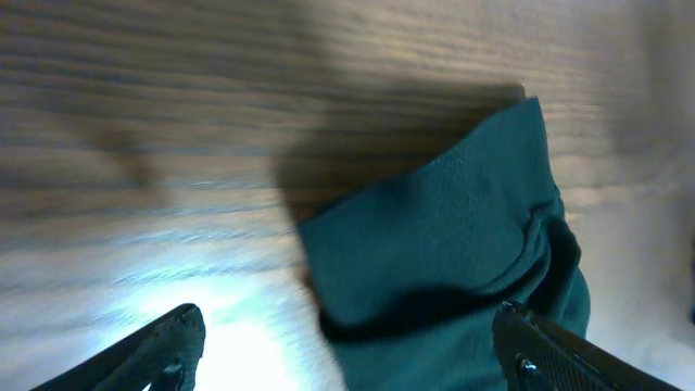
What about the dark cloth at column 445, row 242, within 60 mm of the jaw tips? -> No
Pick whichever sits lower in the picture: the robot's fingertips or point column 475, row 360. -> Point column 475, row 360
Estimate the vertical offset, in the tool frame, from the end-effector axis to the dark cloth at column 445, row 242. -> Down: 29 mm
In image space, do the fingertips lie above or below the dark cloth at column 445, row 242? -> Below
